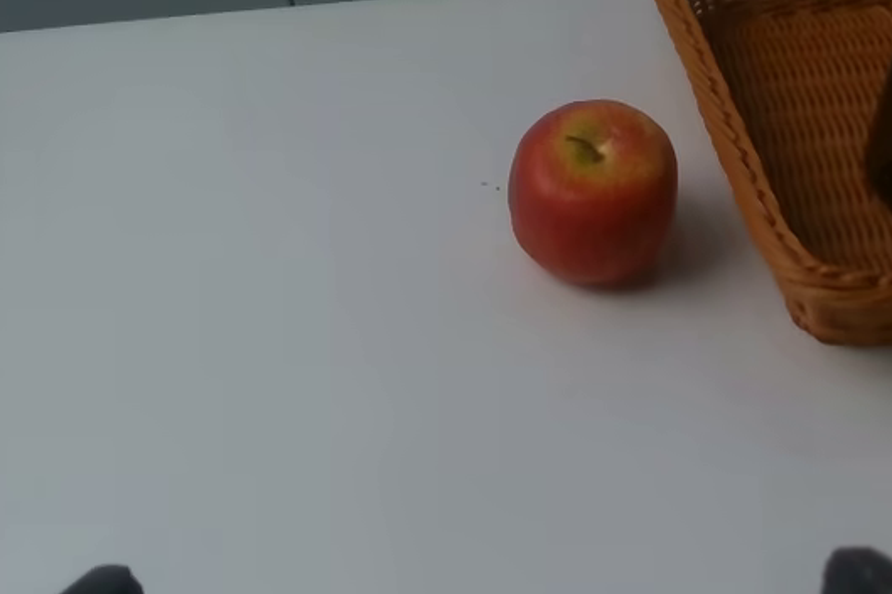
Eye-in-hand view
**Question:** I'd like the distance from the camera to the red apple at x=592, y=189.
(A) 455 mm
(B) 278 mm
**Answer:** A

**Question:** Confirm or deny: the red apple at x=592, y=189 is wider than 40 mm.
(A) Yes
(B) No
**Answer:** A

